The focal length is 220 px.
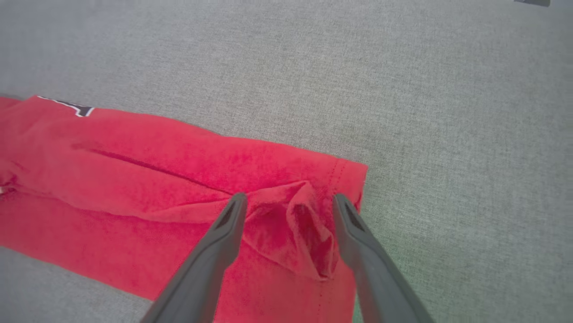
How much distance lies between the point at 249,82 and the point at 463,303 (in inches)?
8.35

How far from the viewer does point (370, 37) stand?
0.202m

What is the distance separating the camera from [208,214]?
135mm

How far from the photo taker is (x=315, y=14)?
0.740 ft

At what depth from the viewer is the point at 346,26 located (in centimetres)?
21.2

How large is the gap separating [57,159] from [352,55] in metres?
0.247

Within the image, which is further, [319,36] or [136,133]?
[319,36]

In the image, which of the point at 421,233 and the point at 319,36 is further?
the point at 319,36

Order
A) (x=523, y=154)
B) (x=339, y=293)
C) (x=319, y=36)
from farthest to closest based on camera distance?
(x=319, y=36) → (x=523, y=154) → (x=339, y=293)

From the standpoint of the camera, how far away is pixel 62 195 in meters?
0.154

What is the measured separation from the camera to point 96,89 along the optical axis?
0.709 feet

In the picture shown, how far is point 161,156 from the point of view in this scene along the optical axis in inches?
6.06

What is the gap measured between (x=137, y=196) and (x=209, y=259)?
0.335ft

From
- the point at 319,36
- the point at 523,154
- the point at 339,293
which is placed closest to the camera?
the point at 339,293

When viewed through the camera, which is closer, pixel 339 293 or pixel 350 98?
pixel 339 293

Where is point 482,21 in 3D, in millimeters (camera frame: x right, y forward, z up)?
(190, 205, 135)

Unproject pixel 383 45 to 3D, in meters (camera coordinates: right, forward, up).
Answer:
(0.088, 0.197, 0.103)

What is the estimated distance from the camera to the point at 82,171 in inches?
6.00

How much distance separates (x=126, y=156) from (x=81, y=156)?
0.107 ft

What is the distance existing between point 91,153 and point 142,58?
4.78 inches

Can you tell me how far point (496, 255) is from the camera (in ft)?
0.423

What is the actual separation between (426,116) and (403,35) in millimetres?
90

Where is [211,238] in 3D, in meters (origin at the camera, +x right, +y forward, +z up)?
(-0.026, 0.079, -0.027)
